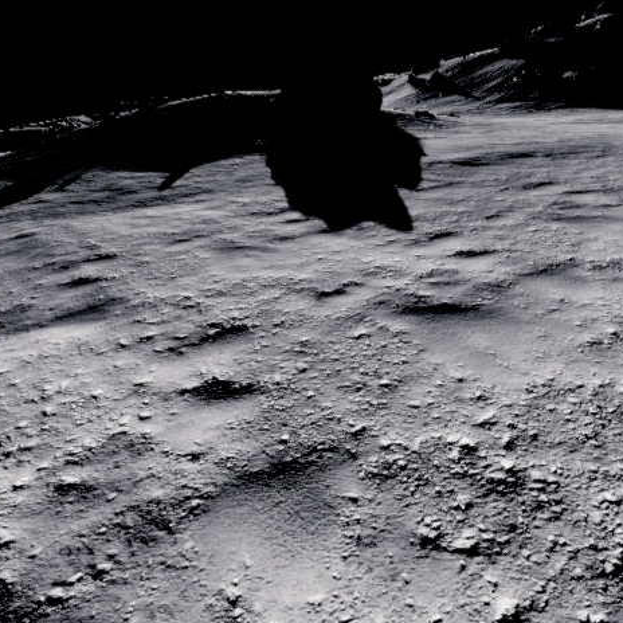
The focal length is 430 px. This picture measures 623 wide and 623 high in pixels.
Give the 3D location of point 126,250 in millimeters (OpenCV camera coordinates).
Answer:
(-3283, -1138, 8018)

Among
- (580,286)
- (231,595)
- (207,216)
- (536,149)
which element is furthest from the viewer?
(536,149)

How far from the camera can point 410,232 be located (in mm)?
7408

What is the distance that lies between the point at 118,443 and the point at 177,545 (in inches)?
43.5

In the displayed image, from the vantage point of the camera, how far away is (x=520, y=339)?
3.94 meters

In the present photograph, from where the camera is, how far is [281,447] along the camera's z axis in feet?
10.4

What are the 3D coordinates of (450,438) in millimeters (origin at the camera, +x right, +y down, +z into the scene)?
(985, 878, 3008)

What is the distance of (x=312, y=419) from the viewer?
340 centimetres

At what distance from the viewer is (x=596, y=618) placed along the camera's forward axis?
6.35 feet

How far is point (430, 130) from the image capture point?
20397mm

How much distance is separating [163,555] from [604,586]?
2253mm

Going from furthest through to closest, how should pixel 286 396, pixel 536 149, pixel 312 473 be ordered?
pixel 536 149
pixel 286 396
pixel 312 473

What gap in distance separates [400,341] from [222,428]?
183 cm

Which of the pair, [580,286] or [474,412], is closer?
[474,412]

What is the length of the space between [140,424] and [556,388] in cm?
327

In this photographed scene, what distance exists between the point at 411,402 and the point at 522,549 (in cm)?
130

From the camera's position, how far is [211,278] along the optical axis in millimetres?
6380

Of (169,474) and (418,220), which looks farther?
(418,220)

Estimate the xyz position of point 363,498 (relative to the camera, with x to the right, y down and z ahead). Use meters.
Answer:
(0.33, 1.13, 2.70)

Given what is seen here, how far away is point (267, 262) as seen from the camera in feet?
22.3

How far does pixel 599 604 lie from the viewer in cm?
198

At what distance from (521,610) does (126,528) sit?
2153 mm

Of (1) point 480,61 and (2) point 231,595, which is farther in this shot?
(1) point 480,61
